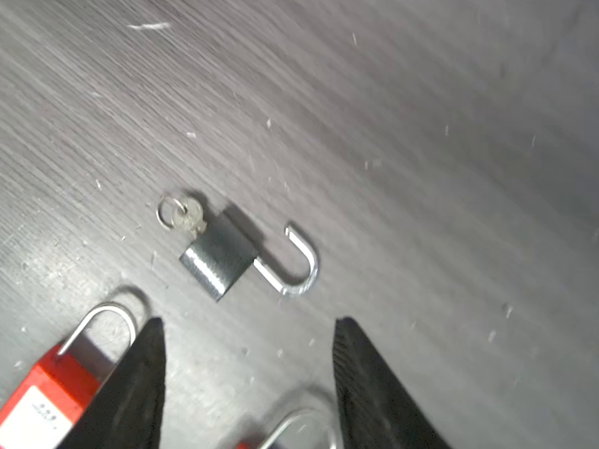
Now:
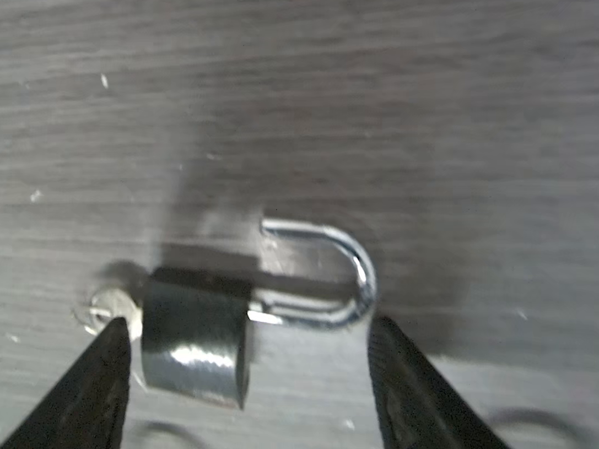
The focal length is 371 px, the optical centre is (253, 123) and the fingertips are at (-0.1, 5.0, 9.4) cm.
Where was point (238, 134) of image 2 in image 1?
[303, 186]
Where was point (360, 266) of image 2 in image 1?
[310, 276]
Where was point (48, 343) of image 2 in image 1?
[117, 202]
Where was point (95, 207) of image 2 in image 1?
[216, 162]
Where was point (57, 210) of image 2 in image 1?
[195, 149]
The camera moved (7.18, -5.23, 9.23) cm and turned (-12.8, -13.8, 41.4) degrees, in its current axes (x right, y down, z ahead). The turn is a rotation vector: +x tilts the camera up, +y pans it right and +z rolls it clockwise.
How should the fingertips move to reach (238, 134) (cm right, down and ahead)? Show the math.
Match in image 1: (303, 186)
Lens distortion: small
Corrected for the turn = (303, 186) rotated by (12.8, 13.8, -41.4) degrees = (394, 26)
Parallax in x = 394 - 238 = 156 px
Pixels from centre = 394 - 253 = 141 px
Depth = (focal length · move right - pixels from centre · move ahead) / parallax = (371 · 7.18 - 141 · 9.23) / 156 = (2663.78 - 1301.43) / 156 = 1362.35 / 156 = 8.7 cm
Right of the camera = (x - centre x) · depth / focal length = (238 - 253) · 8.7 / 371 = -0.4 cm
Down from the camera = (y - centre y) · depth / focal length = (134 - 123) · 8.7 / 371 = 0.3 cm
From the fingertips = (right, down, depth) - fingertips = (-0.4, 0.3, 8.7) - (-0.1, 5.0, 9.4) = (-0.3, -4.7, -0.7) cm
Between the fingers? no
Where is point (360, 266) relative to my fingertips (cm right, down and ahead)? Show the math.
Match in image 1: (310, 276)
Lens distortion: small
Corrected for the turn = (310, 276) rotated by (12.8, 13.8, -41.4) degrees = (459, 92)
Parallax in y = 92 - 266 = -174 px
Pixels from centre = 92 - 123 = -31 px
Depth = (focal length · move down - pixels from centre · move ahead) / parallax = (371 · (-5.23) - (-31) · 9.23) / (-174) = (-1940.33 - (-286.13)) / (-174) = -1654.2 / (-174) = 9.5 cm
Right of the camera ≈ 2.7 cm
Down from the camera ≈ 3.4 cm
From the fingertips = (right, down, depth) - fingertips = (2.7, 3.4, 9.5) - (-0.1, 5.0, 9.4) = (2.8, -1.6, 0.1) cm
Between the fingers? maybe
